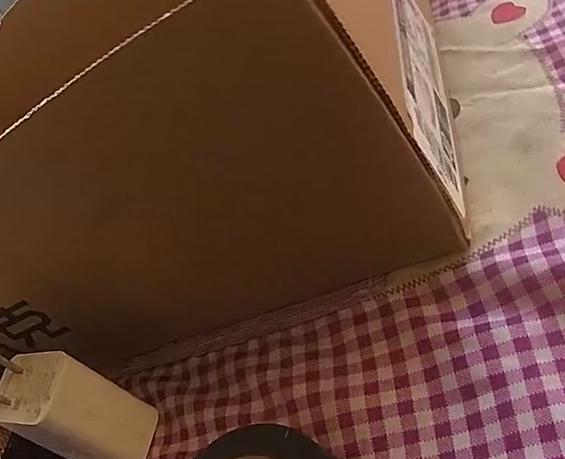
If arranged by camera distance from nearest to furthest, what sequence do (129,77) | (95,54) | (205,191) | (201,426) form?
(129,77) → (205,191) → (201,426) → (95,54)

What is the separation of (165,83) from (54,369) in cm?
10.2

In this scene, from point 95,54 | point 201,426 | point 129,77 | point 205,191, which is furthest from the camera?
point 95,54

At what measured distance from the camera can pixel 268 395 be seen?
0.193m

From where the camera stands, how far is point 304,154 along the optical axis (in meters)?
0.163

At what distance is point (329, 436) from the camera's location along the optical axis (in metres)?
0.173

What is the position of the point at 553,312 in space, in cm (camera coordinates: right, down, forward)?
(7.1, 2.0, 15.8)

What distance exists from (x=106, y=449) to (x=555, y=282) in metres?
0.150

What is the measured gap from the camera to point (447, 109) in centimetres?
22.0

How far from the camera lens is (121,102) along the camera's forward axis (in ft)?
0.495

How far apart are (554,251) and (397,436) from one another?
6.6cm

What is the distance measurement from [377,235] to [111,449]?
0.366 ft

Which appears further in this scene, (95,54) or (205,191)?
(95,54)

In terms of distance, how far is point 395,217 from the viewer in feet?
0.584

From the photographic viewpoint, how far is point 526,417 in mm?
143

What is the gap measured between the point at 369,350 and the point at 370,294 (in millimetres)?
20

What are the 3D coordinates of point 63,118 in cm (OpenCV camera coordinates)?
(-5.5, -2.9, 15.5)

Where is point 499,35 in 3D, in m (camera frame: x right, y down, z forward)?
(0.087, -0.083, 0.247)

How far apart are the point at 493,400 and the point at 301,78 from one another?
0.091 m

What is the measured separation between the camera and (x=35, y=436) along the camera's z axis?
0.641 feet

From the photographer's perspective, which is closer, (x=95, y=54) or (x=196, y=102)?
(x=196, y=102)

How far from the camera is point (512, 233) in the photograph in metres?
0.182

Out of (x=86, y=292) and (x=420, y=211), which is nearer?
(x=420, y=211)
